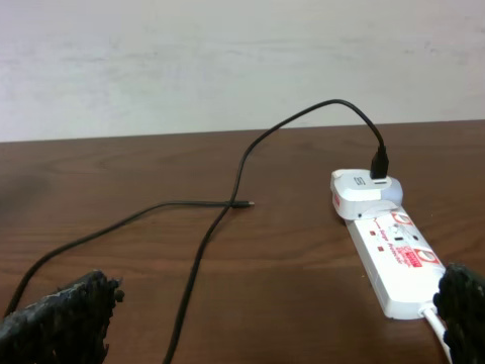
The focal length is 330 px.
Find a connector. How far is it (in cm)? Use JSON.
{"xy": [379, 161], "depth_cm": 34.3}
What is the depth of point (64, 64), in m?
0.532
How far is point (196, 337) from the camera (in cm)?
26.3
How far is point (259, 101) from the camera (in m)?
0.585
